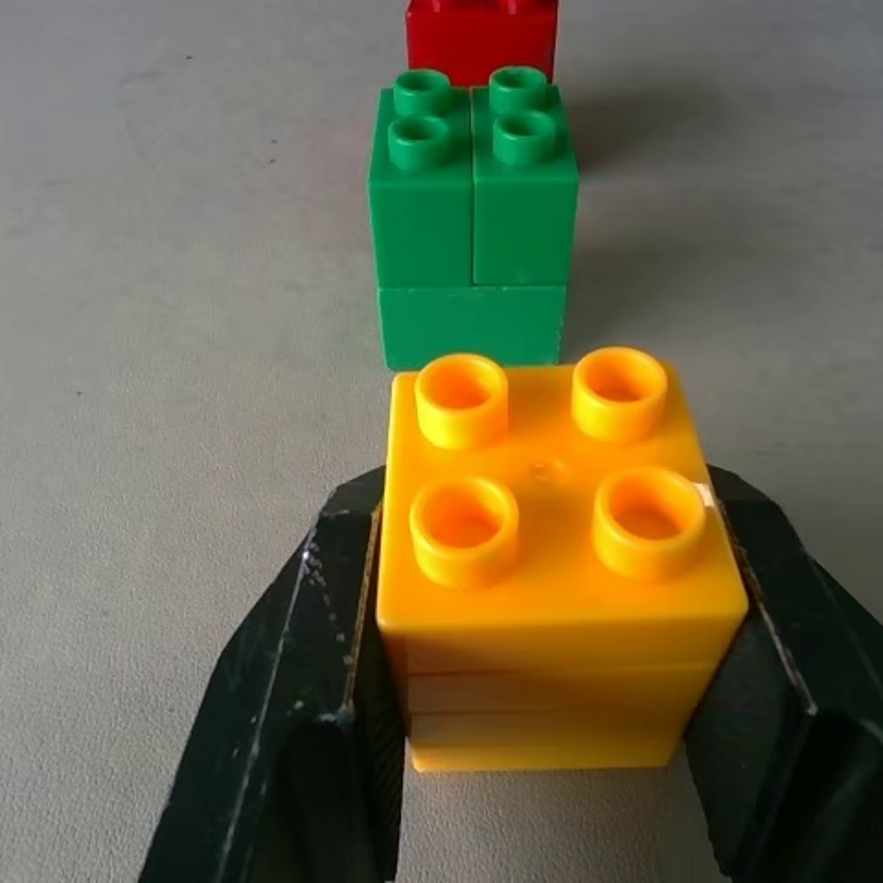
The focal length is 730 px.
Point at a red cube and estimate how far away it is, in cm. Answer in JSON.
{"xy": [458, 37], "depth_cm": 15.4}
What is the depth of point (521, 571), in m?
0.066
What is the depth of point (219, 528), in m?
0.113
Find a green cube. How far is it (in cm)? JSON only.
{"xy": [525, 160], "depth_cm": 11.0}
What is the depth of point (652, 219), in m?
0.162
